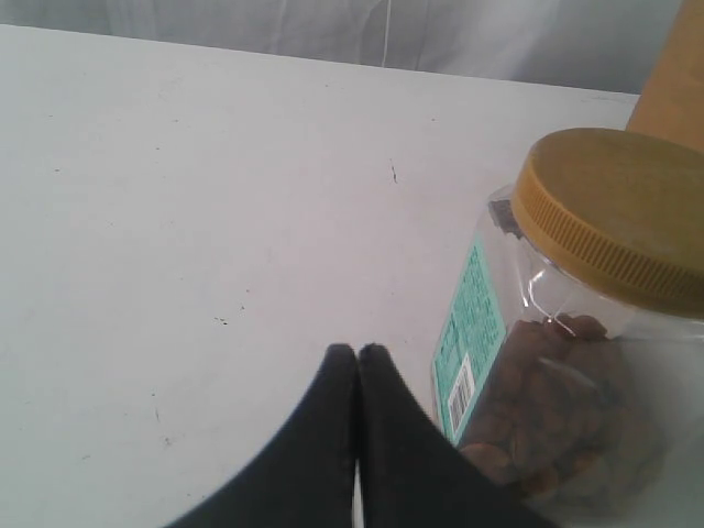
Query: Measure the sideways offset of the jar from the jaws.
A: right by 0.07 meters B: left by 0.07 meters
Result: A
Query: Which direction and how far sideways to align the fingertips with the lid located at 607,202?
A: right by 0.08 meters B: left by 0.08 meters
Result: A
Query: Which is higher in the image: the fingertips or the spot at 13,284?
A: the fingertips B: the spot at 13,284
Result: B
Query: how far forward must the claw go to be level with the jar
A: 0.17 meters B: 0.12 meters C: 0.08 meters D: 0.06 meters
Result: D
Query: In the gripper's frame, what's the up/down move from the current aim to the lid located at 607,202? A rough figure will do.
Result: up by 0.02 meters
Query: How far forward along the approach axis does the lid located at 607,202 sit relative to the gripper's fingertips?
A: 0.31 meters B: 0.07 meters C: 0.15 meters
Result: B
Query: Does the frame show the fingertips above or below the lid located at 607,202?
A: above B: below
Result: B
